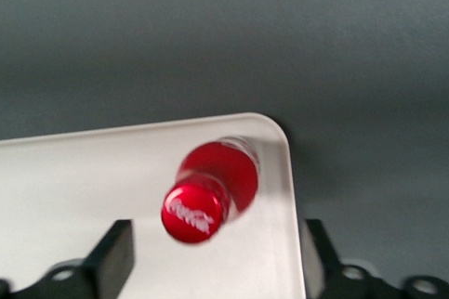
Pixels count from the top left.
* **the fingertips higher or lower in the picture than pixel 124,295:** higher
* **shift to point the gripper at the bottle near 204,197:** 1 cm to the left, 1 cm up
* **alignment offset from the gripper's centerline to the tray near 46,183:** 17 cm to the left, 4 cm down
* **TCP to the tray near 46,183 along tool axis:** 17 cm
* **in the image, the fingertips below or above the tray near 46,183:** below
